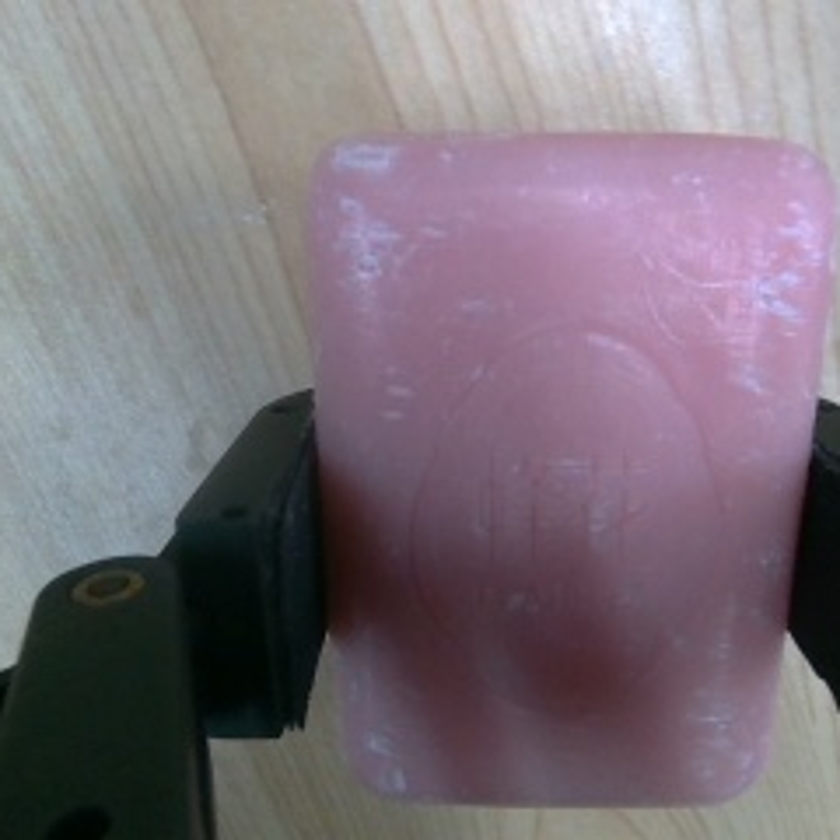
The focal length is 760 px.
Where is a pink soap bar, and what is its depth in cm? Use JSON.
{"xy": [568, 302], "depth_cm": 6.1}
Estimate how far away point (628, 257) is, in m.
0.060
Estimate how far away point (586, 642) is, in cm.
7.0
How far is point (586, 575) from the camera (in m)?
0.068
